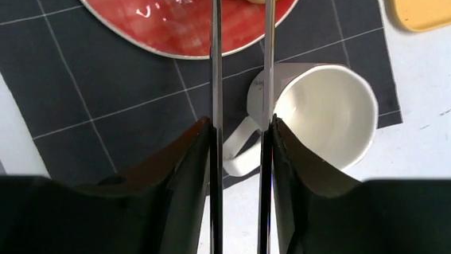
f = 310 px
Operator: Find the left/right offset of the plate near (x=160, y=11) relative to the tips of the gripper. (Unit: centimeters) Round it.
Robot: left: 8
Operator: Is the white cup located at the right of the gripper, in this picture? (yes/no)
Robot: Yes.
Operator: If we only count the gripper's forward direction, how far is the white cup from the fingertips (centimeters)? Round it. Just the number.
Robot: 8
